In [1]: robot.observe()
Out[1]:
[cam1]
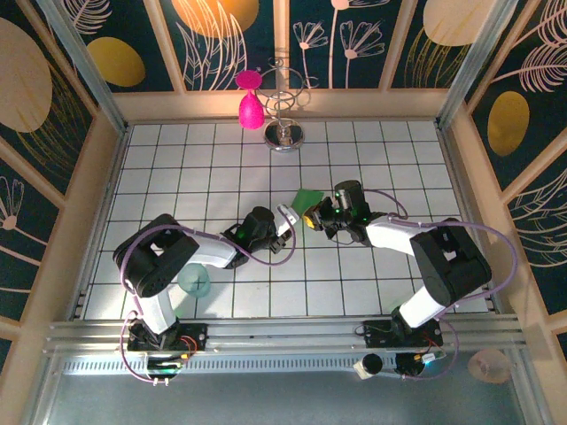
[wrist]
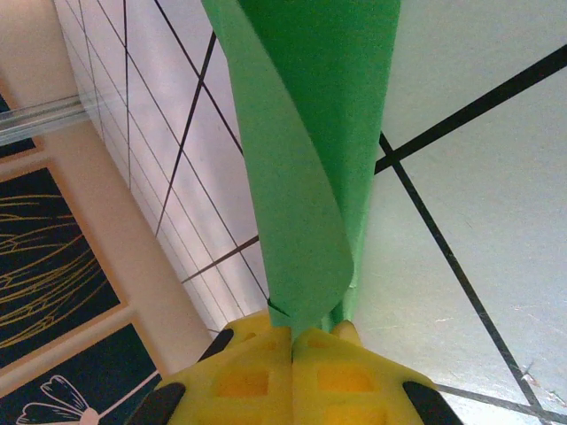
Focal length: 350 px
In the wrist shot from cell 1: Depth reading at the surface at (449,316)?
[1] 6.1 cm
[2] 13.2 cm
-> [2] 13.2 cm
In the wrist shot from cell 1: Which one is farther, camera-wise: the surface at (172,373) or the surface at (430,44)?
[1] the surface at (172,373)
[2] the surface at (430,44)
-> [1] the surface at (172,373)
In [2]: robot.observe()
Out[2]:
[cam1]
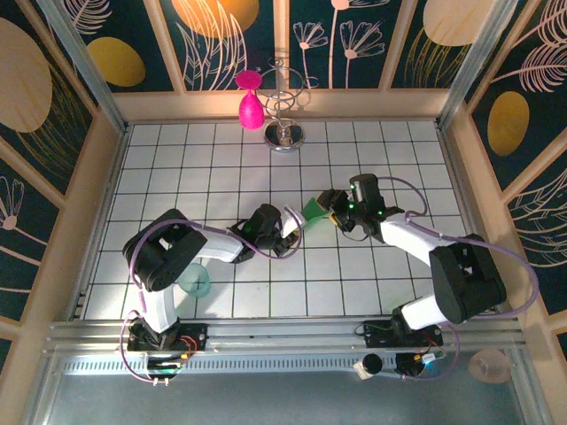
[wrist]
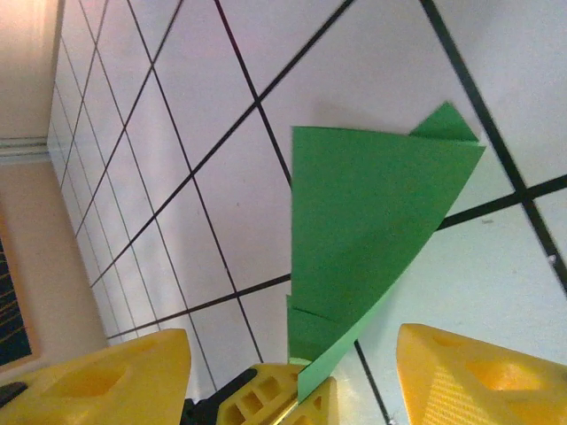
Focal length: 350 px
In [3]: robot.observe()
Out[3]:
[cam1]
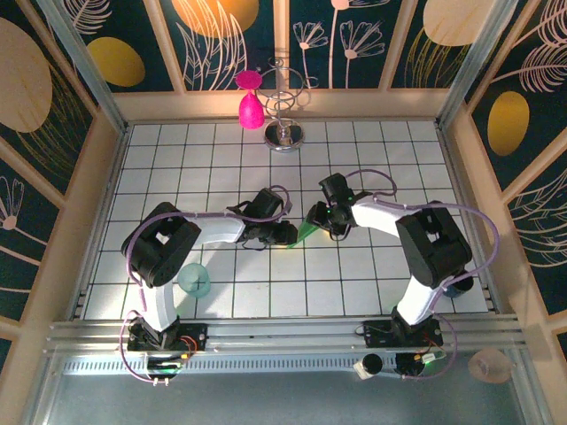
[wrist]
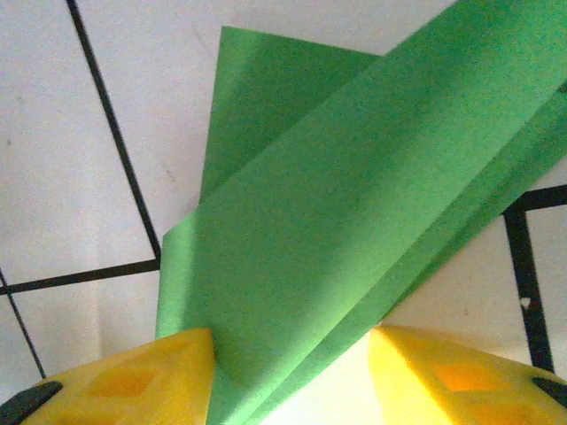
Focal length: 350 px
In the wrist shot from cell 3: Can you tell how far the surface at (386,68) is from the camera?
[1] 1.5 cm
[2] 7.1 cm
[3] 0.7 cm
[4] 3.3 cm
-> [2] 7.1 cm
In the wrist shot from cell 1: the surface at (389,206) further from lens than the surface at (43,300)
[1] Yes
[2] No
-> [2] No
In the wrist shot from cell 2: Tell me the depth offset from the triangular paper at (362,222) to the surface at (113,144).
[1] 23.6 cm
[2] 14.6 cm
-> [1] 23.6 cm
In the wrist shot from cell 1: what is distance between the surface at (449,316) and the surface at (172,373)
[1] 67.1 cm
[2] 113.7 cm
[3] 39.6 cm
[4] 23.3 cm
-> [1] 67.1 cm
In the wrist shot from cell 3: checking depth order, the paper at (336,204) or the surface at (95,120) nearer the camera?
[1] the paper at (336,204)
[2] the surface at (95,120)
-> [1] the paper at (336,204)
